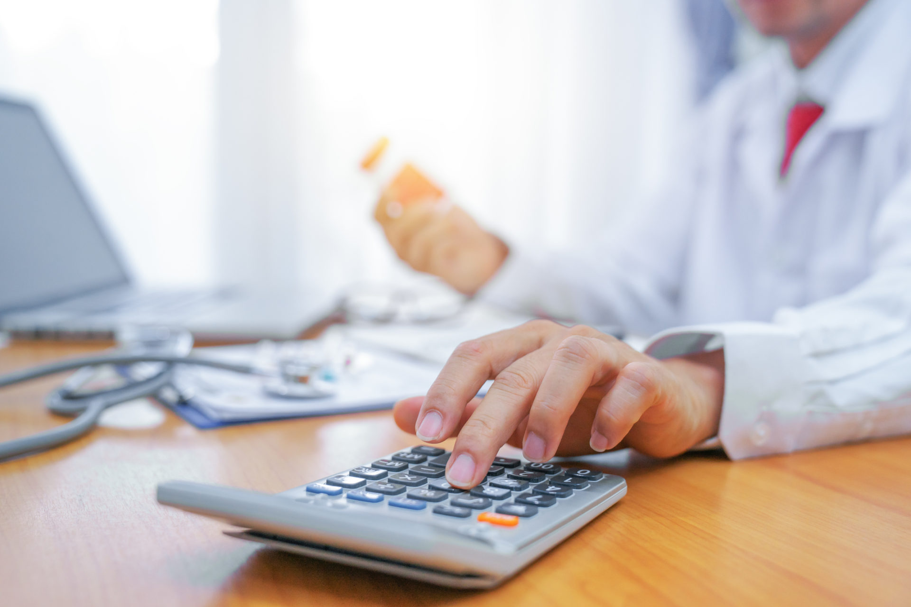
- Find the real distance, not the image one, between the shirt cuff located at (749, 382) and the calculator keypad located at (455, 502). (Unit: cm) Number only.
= 19.5
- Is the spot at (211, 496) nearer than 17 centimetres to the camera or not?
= no
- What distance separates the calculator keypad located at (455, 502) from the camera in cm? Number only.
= 31.9
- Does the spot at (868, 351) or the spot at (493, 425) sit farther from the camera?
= spot at (868, 351)
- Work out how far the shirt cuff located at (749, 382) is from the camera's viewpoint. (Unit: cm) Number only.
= 45.0
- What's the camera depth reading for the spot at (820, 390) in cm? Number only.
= 46.6
